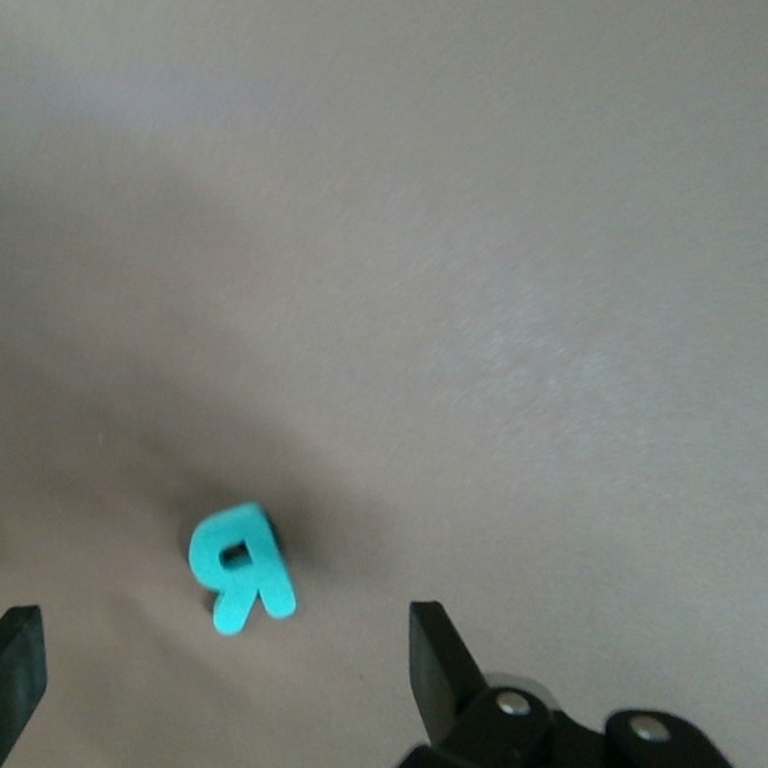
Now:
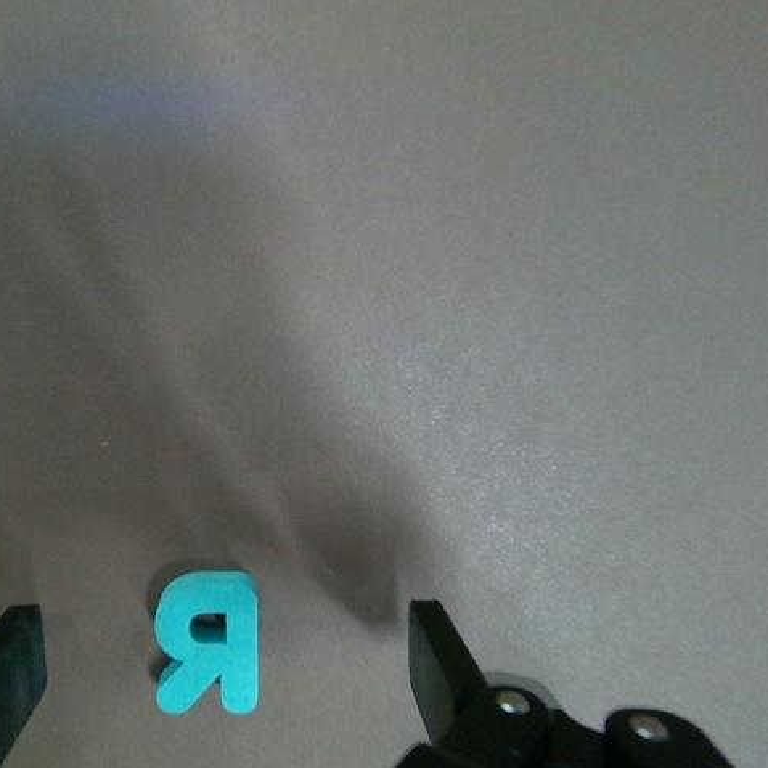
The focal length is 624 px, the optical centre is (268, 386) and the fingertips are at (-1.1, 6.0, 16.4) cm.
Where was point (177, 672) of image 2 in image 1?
[224, 600]
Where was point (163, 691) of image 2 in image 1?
[217, 617]
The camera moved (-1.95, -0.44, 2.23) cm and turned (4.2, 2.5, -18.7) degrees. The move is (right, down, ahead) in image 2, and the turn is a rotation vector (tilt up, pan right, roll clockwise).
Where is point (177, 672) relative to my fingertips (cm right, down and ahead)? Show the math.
Same point in image 1: (224, 600)
Lens distortion: small
Without the rotation = (224, 600) rotated by (-4.2, -2.5, 18.7) degrees = (119, 622)
Shift in x = 119 − 177 = -58 px
Pixels from centre = 119 − 268 = -149 px
Depth = (focal length × move right − pixels from centre × move ahead) ÷ shift = (624 × (-1.95) − (-149) × 2.23) ÷ (-58) = (-1216.8 − (-332.27)) ÷ (-58) = -884.53 ÷ (-58) = 15.3 cm
Right of the camera = (x − centre x) × depth ÷ focal length = (177 − 268) × 15.3 ÷ 624 = -2.2 cm
Down from the camera = (y − centre y) × depth ÷ focal length = (672 − 386) × 15.3 ÷ 624 = 7.0 cm
Offset = (right, down, depth) − fingertips = (-2.2, 7.0, 15.3) − (-1.1, 6.0, 16.4) = (-1.1, 1.0, -1.1) cm
Between the fingers? yes
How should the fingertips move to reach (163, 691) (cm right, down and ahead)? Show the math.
Same point in image 1: (217, 617)
Lens distortion: small
Without the rotation = (217, 617) rotated by (-4.2, -2.5, 18.7) degrees = (106, 637)
Shift in x = 106 − 163 = -57 px
Pixels from centre = 106 − 268 = -162 px
Depth = (focal length × move right − pixels from centre × move ahead) ÷ shift = (624 × (-1.95) − (-162) × 2.23) ÷ (-57) = (-1216.8 − (-361.26)) ÷ (-57) = -855.54 ÷ (-57) = 15.0 cm
Right of the camera = (x − centre x) × depth ÷ focal length = (163 − 268) × 15.0 ÷ 624 = -2.5 cm
Down from the camera = (y − centre y) × depth ÷ focal length = (691 − 386) × 15.0 ÷ 624 = 7.3 cm
Offset = (right, down, depth) − fingertips = (-2.5, 7.3, 15.0) − (-1.1, 6.0, 16.4) = (-1.4, 1.3, -1.4) cm
Between the fingers? maybe
